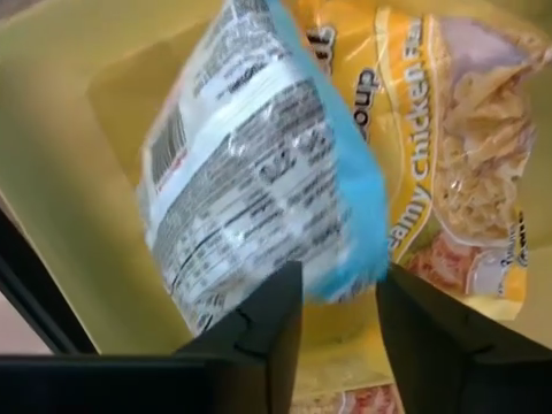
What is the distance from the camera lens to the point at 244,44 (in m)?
0.110

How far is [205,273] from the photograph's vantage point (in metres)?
0.122

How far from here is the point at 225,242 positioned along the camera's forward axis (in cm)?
11.5

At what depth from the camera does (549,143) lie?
0.561 feet

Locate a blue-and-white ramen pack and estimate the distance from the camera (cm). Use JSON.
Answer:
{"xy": [259, 174], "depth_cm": 10.7}

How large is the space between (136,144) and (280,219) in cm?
14.5

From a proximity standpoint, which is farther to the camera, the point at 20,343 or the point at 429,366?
the point at 20,343

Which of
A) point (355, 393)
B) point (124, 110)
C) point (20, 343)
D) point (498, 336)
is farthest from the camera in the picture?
point (20, 343)

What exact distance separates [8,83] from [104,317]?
0.123m

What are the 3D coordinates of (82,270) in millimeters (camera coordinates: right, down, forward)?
(-99, 33, 200)

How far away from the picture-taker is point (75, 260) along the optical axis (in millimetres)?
198

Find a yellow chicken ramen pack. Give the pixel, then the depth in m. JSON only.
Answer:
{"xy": [454, 174], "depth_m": 0.139}

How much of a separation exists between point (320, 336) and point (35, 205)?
15.1 centimetres

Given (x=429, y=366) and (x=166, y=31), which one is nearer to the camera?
(x=429, y=366)

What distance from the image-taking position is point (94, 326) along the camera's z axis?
0.189 meters

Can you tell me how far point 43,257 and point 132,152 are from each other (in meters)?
0.076

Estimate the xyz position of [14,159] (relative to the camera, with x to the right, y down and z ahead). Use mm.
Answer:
(-118, -22, 178)

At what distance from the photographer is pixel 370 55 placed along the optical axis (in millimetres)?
134

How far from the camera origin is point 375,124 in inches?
5.45
